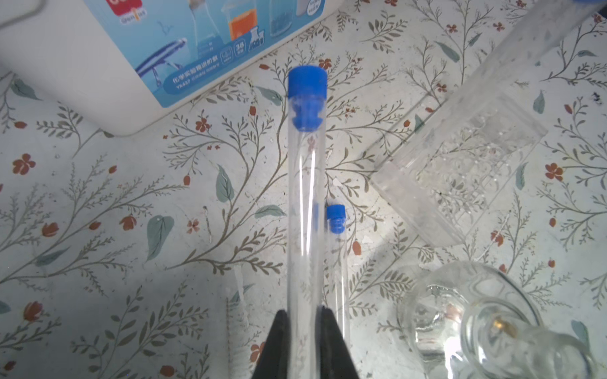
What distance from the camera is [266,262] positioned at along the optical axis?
0.580 feet

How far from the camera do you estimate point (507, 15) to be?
0.286 m

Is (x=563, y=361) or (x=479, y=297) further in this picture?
(x=479, y=297)

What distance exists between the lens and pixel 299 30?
0.234 metres

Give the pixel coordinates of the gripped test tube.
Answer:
[306,202]

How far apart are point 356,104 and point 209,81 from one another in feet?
0.459

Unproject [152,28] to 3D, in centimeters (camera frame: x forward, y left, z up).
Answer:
(13.9, 9.3, 9.2)

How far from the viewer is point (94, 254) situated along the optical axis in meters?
0.168

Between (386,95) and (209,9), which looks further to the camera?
(386,95)

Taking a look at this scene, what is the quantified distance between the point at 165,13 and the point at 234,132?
0.292 ft

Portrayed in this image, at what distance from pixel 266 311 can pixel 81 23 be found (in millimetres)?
192

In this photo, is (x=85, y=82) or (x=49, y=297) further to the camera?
(x=49, y=297)

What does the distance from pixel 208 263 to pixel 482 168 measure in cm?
25.8

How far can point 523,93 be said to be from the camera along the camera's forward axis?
9.87 inches

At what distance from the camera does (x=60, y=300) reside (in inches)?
6.20

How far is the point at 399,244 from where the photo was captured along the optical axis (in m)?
0.190

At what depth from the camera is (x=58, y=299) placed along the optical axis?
0.517 ft

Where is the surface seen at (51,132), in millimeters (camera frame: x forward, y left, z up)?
(193, 215, 45)
